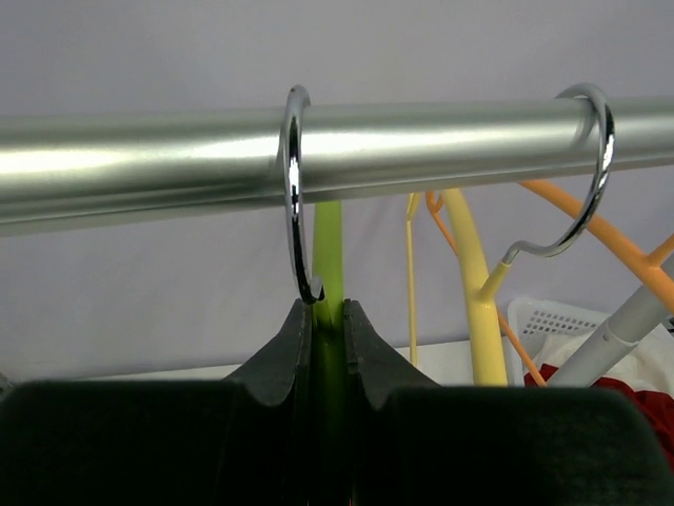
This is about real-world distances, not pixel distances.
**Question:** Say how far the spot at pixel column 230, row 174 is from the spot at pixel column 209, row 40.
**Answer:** 0.270 m

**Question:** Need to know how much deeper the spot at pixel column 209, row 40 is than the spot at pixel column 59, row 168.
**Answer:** 0.228 m

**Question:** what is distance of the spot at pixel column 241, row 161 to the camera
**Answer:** 0.074 m

